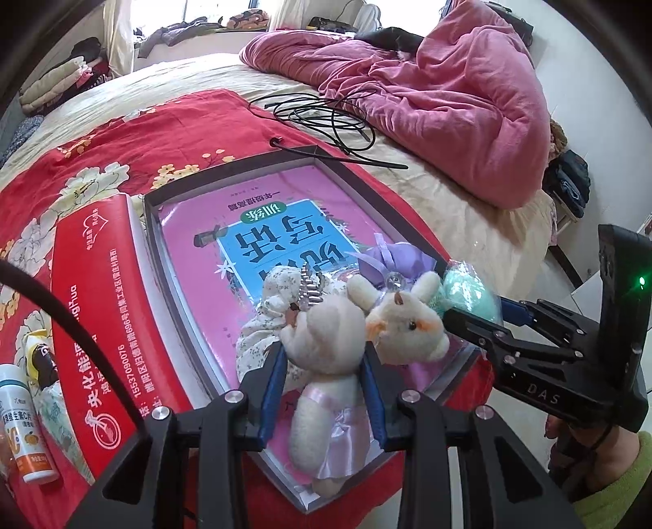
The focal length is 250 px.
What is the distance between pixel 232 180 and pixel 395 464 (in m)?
0.325

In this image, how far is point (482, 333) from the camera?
0.137 metres

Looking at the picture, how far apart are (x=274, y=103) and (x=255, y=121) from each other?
15.0cm

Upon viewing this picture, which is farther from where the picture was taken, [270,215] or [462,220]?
[462,220]

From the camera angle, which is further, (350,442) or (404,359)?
(404,359)

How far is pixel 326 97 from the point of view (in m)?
0.513

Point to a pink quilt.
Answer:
(448, 81)

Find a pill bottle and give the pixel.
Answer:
(29,431)

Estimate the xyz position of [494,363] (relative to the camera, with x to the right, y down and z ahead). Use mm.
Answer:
(96, 44, 112)

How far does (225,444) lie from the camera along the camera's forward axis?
0.178 feet

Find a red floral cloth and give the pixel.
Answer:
(122,134)

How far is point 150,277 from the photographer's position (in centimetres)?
12.1

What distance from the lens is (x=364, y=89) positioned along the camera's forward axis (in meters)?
0.441

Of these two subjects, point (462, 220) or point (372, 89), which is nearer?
point (462, 220)

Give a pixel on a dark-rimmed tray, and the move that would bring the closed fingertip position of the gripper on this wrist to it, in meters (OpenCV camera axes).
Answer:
(149, 228), offset (-0.156, -0.085, 0.050)

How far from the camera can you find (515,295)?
0.288m

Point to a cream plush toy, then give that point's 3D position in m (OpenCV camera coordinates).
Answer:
[322,366], at (0.000, 0.034, 0.100)

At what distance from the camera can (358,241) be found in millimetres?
253

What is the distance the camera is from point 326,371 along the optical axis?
10.1cm

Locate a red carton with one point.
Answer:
(94, 305)

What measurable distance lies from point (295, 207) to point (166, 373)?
21.6 centimetres

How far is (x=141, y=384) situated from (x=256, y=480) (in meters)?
0.104

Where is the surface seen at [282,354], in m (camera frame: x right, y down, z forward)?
(-0.018, 0.031, 0.106)
